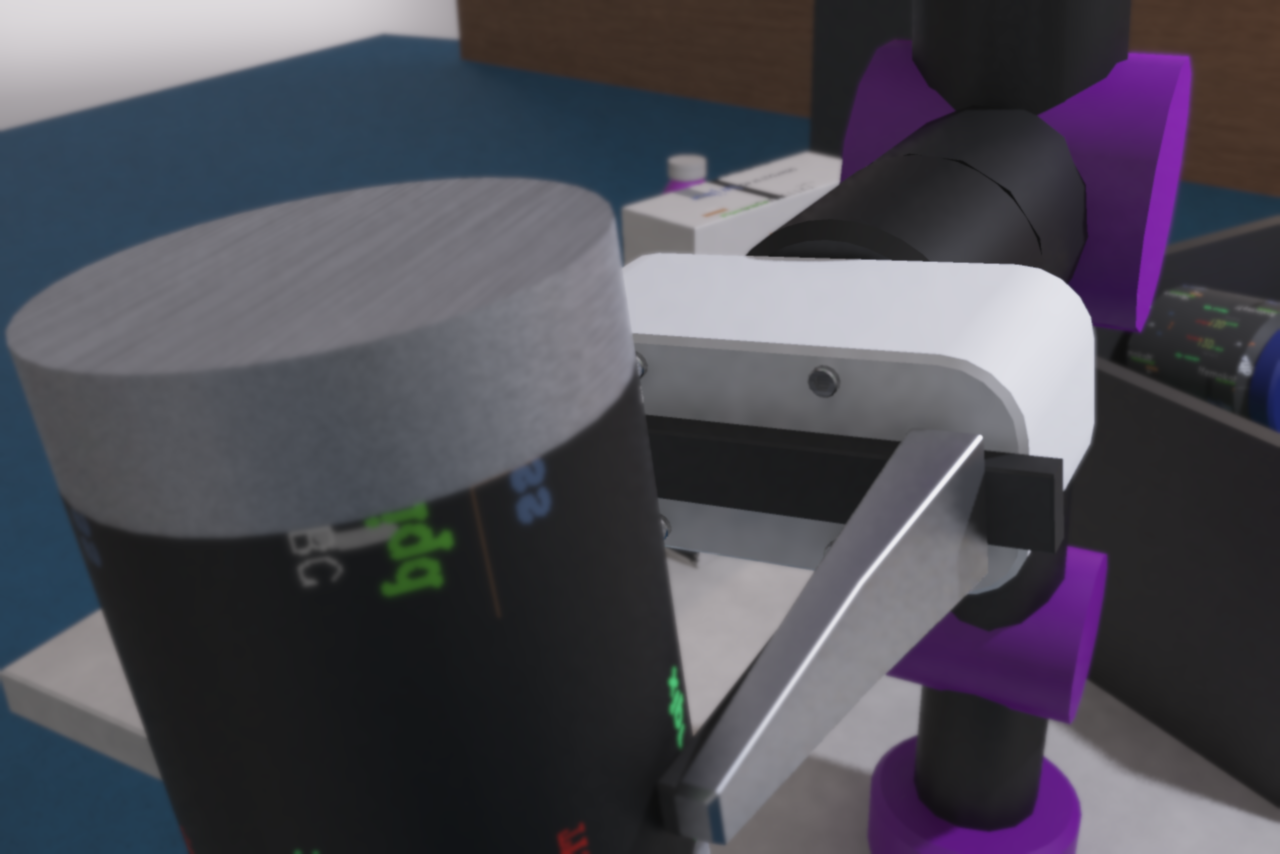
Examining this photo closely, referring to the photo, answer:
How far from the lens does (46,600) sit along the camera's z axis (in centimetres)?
205.7

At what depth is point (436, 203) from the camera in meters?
0.145

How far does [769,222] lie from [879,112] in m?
0.418

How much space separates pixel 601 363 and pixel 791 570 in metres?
0.679

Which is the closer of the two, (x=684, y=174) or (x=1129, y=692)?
(x=1129, y=692)

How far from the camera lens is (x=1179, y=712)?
63.7cm

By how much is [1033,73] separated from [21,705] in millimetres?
646

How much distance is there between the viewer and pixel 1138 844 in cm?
58.1

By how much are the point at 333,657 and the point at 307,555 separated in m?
0.010

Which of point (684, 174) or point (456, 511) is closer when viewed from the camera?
point (456, 511)

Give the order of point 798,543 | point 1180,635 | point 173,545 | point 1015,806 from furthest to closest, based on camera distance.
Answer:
point 1180,635, point 1015,806, point 798,543, point 173,545

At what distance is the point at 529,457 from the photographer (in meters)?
0.116

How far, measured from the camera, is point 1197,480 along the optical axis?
0.593 m

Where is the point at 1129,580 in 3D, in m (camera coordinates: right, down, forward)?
(0.240, 0.075, 0.644)

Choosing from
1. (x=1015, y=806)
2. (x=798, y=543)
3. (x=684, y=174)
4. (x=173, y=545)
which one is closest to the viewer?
(x=173, y=545)

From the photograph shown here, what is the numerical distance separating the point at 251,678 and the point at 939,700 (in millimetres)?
449

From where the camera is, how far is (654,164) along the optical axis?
168.56 inches

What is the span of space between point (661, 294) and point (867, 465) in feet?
0.183

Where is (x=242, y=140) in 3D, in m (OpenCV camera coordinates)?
(-1.430, -1.031, 4.722)

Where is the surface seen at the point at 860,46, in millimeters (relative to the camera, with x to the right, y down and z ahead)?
(419, -723, 2494)

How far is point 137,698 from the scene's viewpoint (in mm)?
130

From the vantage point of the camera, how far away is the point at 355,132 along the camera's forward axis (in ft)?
15.703
